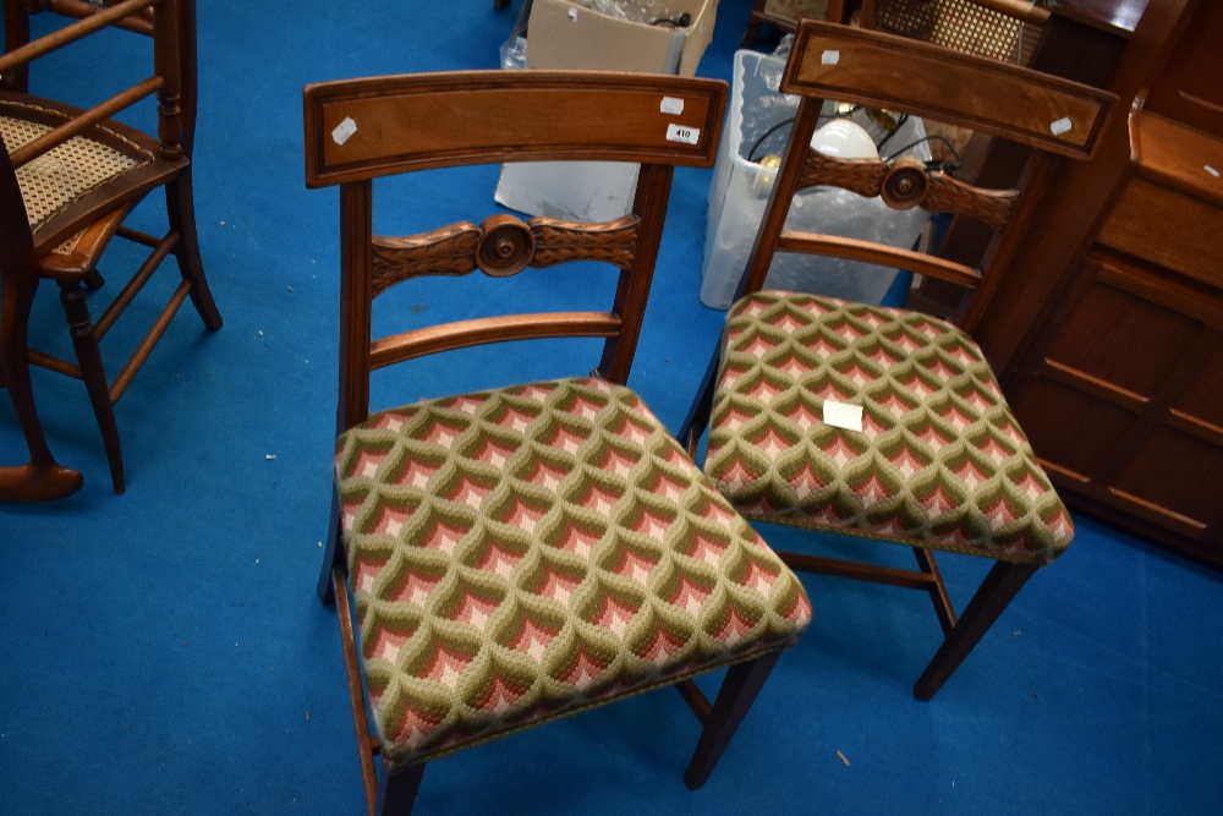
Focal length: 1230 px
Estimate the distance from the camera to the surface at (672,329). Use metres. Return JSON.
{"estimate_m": 1.87}
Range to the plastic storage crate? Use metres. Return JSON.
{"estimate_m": 1.79}
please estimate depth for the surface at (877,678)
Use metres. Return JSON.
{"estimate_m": 1.48}
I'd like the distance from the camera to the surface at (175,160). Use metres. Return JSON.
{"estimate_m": 1.41}
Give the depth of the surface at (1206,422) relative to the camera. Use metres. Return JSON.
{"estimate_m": 1.55}
